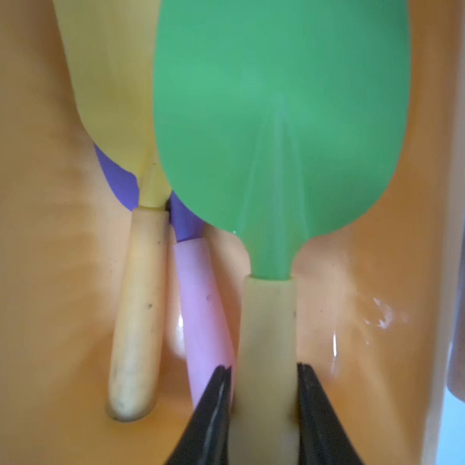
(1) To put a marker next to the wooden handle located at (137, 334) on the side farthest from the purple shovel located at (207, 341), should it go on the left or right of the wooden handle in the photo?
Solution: left
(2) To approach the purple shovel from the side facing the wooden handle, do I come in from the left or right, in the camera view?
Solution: left
